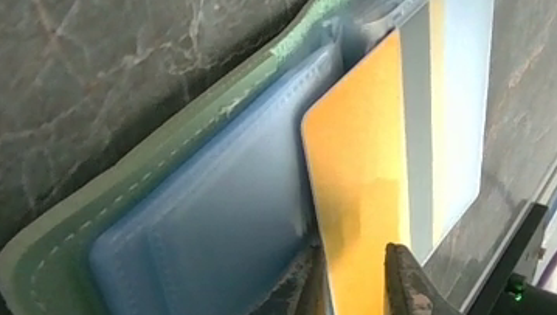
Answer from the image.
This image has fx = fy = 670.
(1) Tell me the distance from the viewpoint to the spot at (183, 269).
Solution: ~11.3 cm.
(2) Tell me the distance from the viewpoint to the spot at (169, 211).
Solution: ~10.7 cm.
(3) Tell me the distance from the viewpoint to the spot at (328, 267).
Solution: ~15.4 cm.
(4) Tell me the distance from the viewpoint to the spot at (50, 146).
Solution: ~9.4 cm.
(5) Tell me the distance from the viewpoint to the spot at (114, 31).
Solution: ~9.7 cm.
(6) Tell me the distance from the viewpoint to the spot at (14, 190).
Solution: ~9.1 cm.
